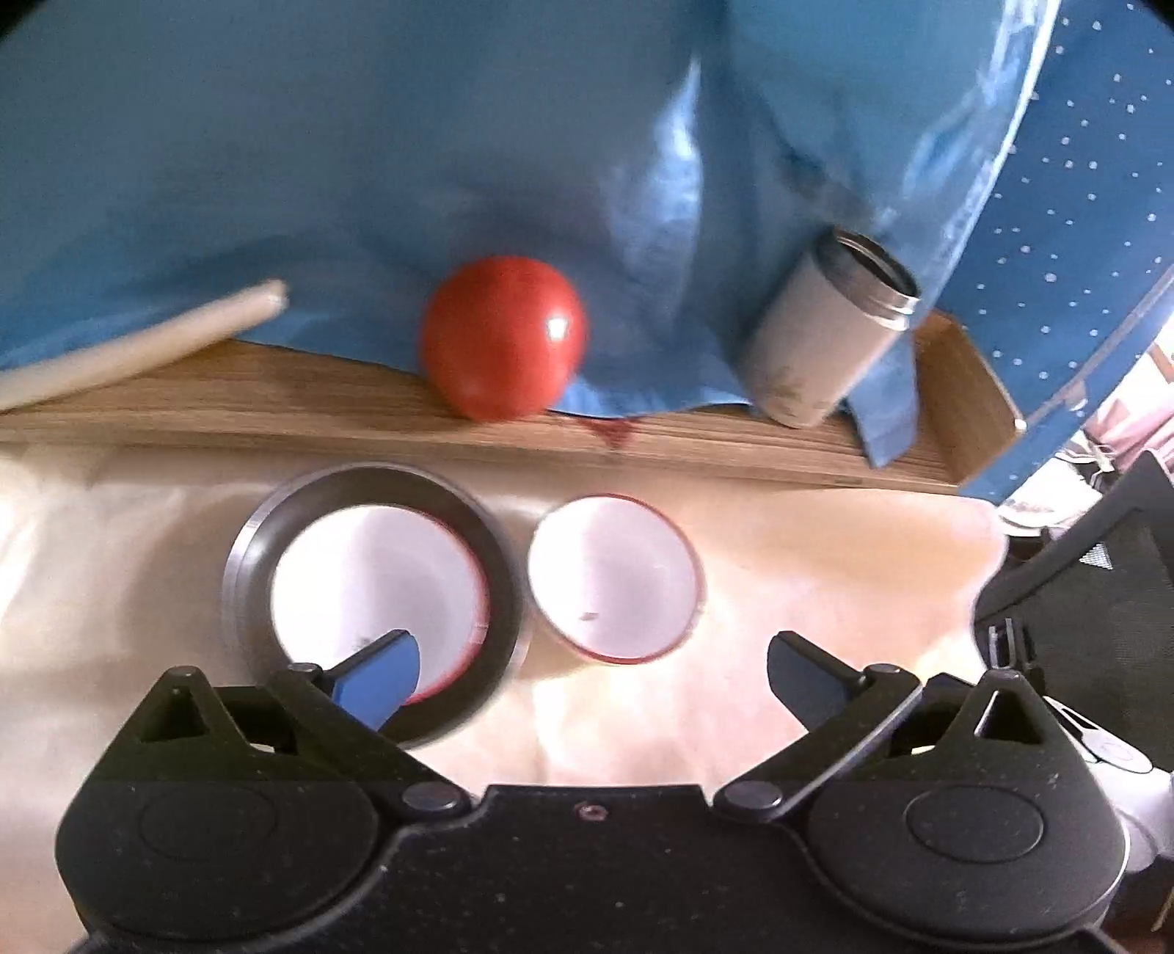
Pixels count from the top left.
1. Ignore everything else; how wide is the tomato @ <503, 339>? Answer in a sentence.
That'd be about 7.0 cm.
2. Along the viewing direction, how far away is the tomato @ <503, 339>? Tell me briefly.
20.4 cm, roughly.
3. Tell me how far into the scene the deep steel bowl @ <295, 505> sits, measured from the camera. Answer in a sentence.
The camera is 21.3 cm from the deep steel bowl @ <295, 505>.
